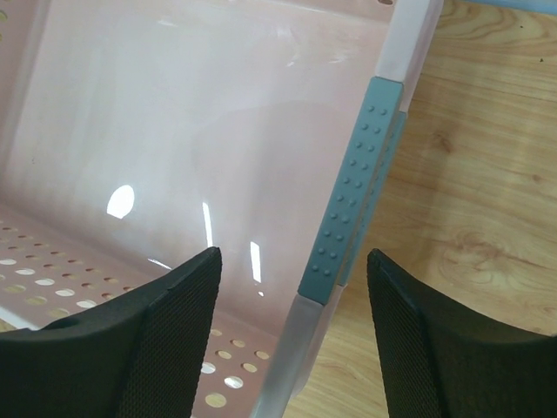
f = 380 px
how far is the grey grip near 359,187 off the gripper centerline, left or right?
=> 0.023 meters right
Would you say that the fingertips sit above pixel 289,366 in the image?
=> yes
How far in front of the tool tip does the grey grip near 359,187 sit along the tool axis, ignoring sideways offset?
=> around 0.006 meters
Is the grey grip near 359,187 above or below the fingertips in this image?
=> above
